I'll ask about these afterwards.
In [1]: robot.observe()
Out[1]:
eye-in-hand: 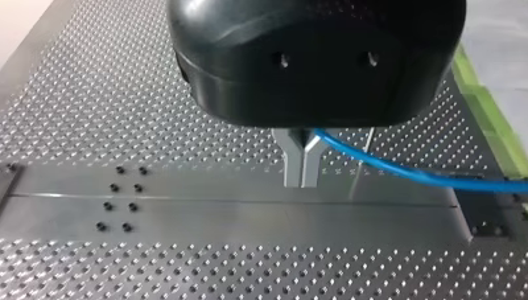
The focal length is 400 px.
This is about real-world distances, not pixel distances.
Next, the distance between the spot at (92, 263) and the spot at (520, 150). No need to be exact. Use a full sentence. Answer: As the crow flies, the spot at (92, 263) to the spot at (520, 150) is 0.60 m.
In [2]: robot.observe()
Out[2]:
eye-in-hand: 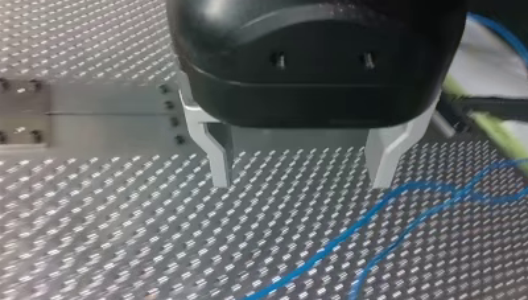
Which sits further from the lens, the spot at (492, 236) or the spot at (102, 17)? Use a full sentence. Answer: Comparing how far the spot at (102, 17) and the spot at (492, 236) are from the camera, the farther is the spot at (102, 17).
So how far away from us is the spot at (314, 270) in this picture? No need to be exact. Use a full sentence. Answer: The distance between the lens and the spot at (314, 270) is 0.39 m.
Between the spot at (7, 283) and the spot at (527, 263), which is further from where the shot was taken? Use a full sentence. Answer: Between the spot at (527, 263) and the spot at (7, 283), the object deeper in the scene is the spot at (527, 263).
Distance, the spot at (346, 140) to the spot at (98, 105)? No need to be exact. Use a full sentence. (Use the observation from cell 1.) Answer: distance from the spot at (346, 140) to the spot at (98, 105) is roughly 0.39 m
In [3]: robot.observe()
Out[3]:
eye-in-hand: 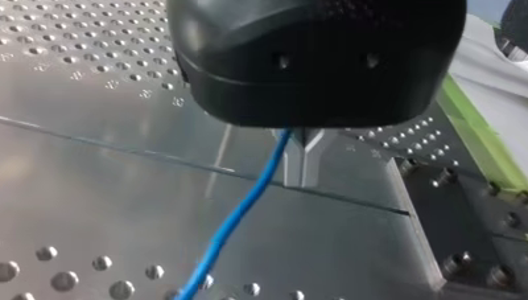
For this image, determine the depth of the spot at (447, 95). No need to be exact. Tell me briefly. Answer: The scene depth at the spot at (447, 95) is 0.41 m.
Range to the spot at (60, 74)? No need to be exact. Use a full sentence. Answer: The z-distance from the camera to the spot at (60, 74) is 0.24 m.
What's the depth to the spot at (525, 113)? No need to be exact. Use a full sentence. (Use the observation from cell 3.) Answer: The estimated depth of the spot at (525, 113) from the camera is 0.46 m.
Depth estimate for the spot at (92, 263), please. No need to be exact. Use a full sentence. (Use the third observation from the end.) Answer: The estimated depth of the spot at (92, 263) from the camera is 0.45 m.
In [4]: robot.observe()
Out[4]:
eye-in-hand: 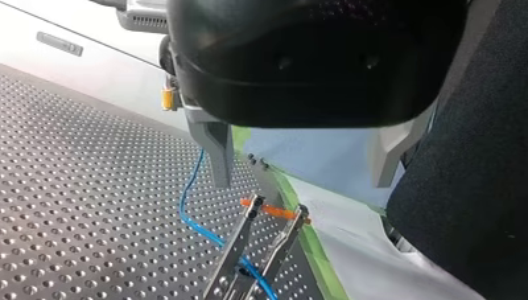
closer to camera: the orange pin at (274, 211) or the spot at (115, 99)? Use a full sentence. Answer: In the comparison between the orange pin at (274, 211) and the spot at (115, 99), the closer to the camera is the orange pin at (274, 211).
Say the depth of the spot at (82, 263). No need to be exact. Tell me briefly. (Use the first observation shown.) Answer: The scene depth at the spot at (82, 263) is 0.45 m.
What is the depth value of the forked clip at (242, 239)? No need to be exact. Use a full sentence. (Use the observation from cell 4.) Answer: The estimated depth of the forked clip at (242, 239) from the camera is 0.20 m.
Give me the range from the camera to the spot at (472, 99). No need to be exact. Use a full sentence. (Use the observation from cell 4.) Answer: The range from the camera to the spot at (472, 99) is 0.81 m.
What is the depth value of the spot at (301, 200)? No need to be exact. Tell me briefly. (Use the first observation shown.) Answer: The spot at (301, 200) is at a depth of 0.52 m.
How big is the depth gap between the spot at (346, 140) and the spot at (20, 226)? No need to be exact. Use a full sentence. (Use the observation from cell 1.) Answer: Subtracting the depth of the spot at (20, 226) from that of the spot at (346, 140) gives 0.12 m.
